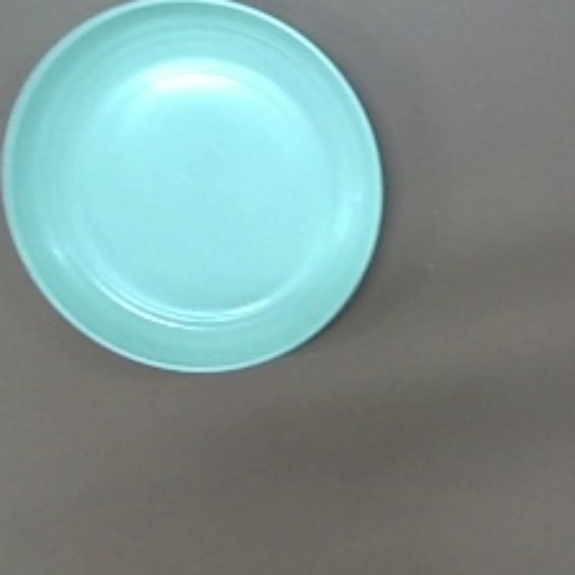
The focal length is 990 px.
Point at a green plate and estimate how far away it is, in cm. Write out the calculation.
Location: (188, 183)
Opposite edges: (3, 184), (383, 184)
Apparent size = 383 - 3 = 380 px
True size: about 19.8 cm
Distance from the camera = focal length * true size / apparent size = 990 * 19.8 / 380 = 51.6 cm
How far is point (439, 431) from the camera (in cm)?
56.9
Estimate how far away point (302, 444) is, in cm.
57.1
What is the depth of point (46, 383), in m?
0.561
